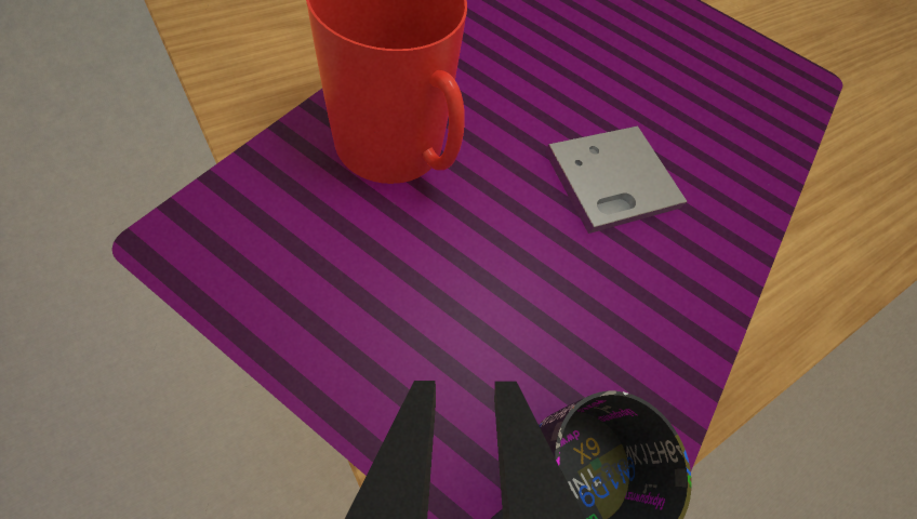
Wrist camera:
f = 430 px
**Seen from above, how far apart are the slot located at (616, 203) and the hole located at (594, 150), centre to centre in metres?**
Around 0.055m

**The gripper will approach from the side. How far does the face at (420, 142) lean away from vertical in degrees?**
Around 1°

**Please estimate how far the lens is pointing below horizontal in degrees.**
Around 63°

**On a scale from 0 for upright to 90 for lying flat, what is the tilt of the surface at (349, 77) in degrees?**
Around 0°

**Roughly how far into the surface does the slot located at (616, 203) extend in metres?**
Around 0.009m

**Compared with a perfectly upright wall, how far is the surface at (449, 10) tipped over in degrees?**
Around 0°

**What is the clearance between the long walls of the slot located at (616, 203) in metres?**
Around 0.016m

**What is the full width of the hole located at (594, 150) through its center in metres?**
Around 0.009m

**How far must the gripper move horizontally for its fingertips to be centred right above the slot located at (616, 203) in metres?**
Around 0.226m

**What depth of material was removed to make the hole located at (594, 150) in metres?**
Around 0.004m

